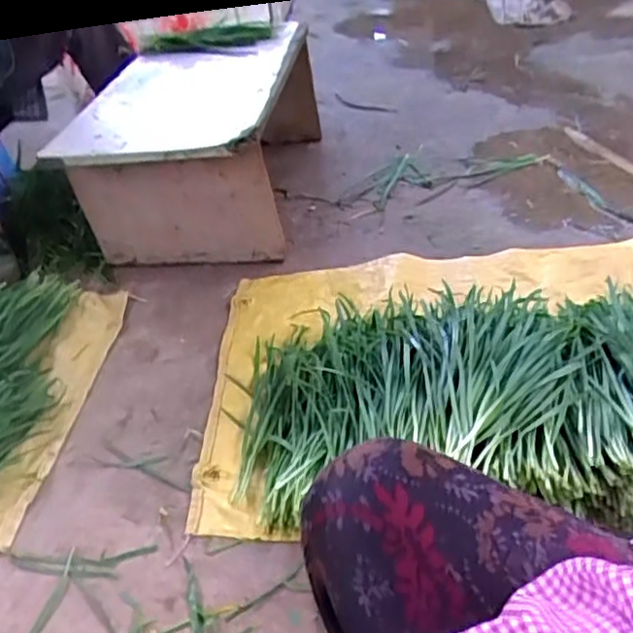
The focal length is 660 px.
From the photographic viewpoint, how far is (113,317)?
1185mm

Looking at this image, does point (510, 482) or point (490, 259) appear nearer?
point (510, 482)

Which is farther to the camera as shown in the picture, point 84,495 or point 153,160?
point 153,160

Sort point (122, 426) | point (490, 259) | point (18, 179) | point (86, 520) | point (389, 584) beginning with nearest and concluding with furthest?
1. point (389, 584)
2. point (86, 520)
3. point (122, 426)
4. point (490, 259)
5. point (18, 179)

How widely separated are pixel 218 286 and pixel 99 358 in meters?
0.253

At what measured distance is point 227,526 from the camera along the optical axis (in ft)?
2.758

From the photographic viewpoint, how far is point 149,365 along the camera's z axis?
42.99 inches

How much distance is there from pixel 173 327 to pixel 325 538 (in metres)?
0.802

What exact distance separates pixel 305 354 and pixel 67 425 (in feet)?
1.262

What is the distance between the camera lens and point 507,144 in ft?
5.419

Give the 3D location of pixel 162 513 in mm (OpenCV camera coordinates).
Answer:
(-204, 261, 870)

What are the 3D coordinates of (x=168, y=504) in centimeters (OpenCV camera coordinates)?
(-19.9, 25.2, 88.1)

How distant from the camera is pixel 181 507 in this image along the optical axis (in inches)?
34.47

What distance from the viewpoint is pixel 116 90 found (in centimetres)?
125.1

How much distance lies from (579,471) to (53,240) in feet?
3.647

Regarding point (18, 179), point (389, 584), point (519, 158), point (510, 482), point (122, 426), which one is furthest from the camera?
point (519, 158)

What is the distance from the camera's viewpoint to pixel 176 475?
0.918 meters

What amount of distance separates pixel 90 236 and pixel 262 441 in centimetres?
64.0

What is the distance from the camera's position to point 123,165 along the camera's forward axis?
1.114m

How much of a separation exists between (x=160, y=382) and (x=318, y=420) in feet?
1.064

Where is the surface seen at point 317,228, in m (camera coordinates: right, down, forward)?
(0.003, -0.181, 1.349)

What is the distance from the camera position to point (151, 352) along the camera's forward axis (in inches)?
43.33

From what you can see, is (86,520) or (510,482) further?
(86,520)
